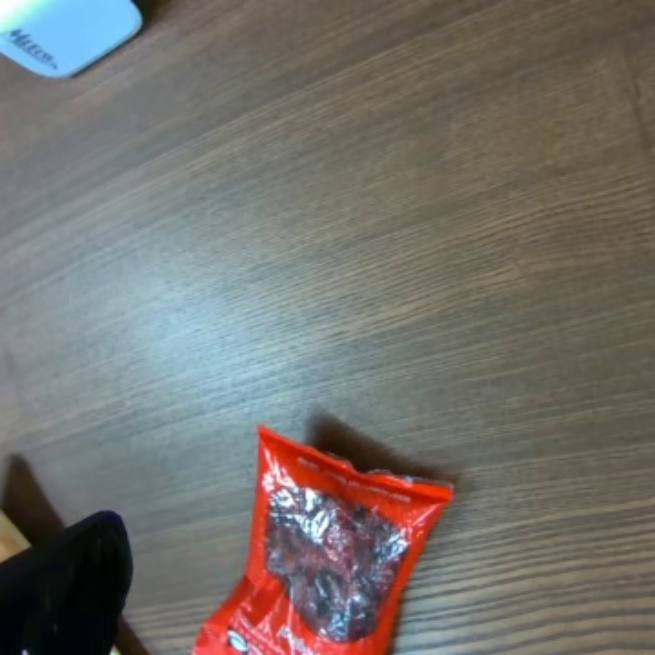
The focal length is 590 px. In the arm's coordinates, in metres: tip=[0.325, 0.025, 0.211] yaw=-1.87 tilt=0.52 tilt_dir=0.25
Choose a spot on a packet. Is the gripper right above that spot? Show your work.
Packet: pixel (342, 521)
Spot straight below the gripper: (535, 397)
Offset right in the image ≈ -0.097 m
Offset up in the image ≈ -0.068 m
Image right, in the arm's axes = (cos(yaw), sin(yaw)) = (cos(-1.87), sin(-1.87)) = (-0.295, -0.956)
Image up, in the arm's axes = (-sin(yaw), cos(yaw)) = (0.956, -0.295)
Move = offset right × image right + offset up × image up = -0.097 × (-0.295, -0.956) + (-0.068) × (0.956, -0.295) = (-0.036, 0.113) m
Target = tip + move = (0.325, 0.025) + (-0.036, 0.113) = (0.289, 0.138) m
Length of the move = √((-0.036)² + 0.113²) = 0.119 m
Lined up (within 0.02 m)? 0.119 ≥ 0.02, so no
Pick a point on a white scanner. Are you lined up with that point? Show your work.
White scanner: pixel (57, 35)
Spot straight below the gripper: (535, 397)
Offset right in the image ≈ -0.292 m
Offset up in the image ≈ 0.217 m
Image right, in the arm's axes = (cos(yaw), sin(yaw)) = (cos(-1.87), sin(-1.87)) = (-0.295, -0.956)
Image up, in the arm's axes = (-sin(yaw), cos(yaw)) = (0.956, -0.295)
Move = offset right × image right + offset up × image up = -0.292 × (-0.295, -0.956) + 0.217 × (0.956, -0.295) = (0.294, 0.215) m
Target = tip + move = (0.325, 0.025) + (0.294, 0.215) = (0.619, 0.240) m
Length of the move = √(0.294² + 0.215²) = 0.364 m
Lined up (within 0.02 m)? 0.364 ≥ 0.02, so no
